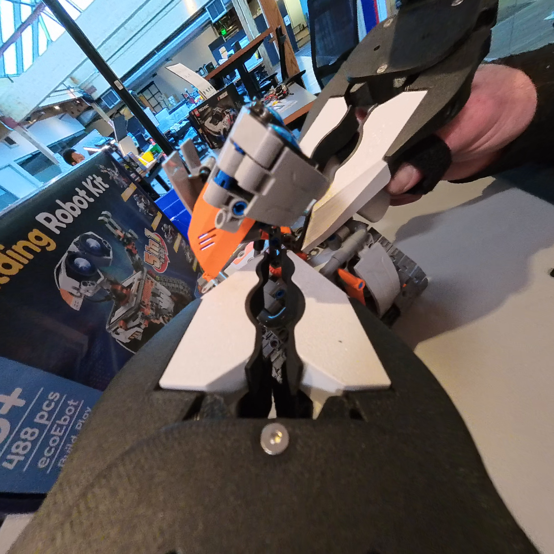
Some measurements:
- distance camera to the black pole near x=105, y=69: 1.00 metres
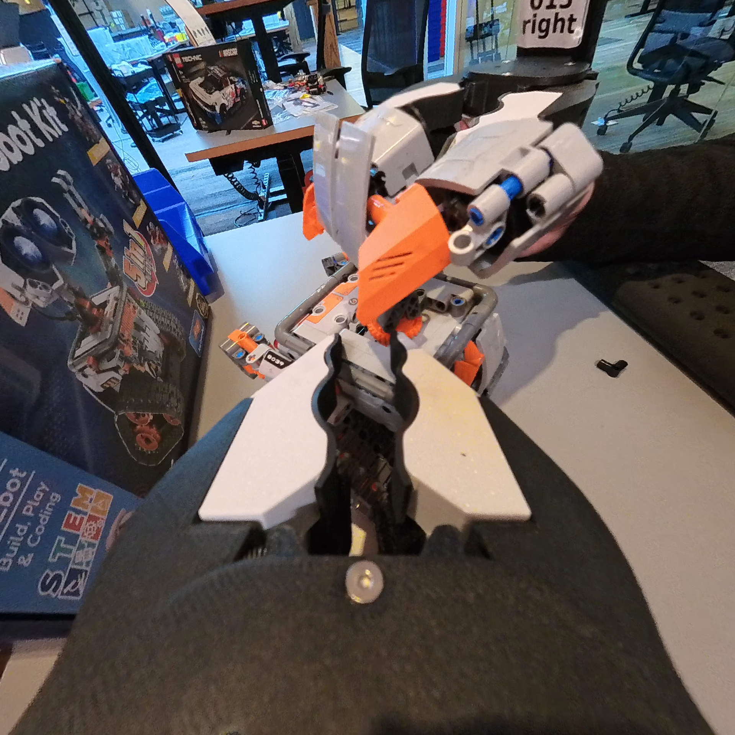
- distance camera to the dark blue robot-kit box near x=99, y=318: 0.19 metres
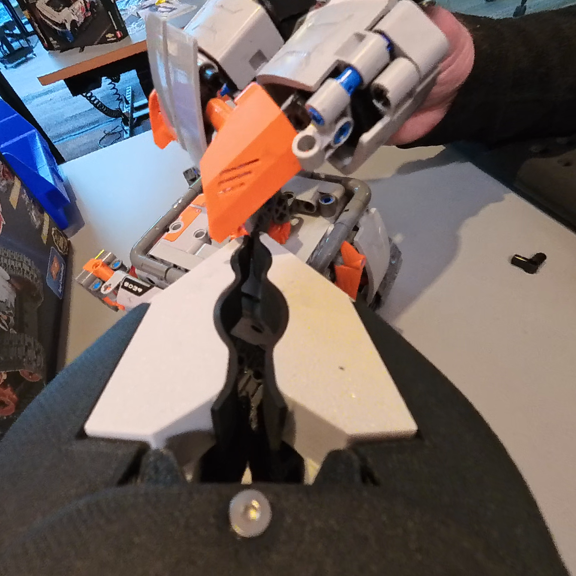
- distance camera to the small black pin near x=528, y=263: 0.26 metres
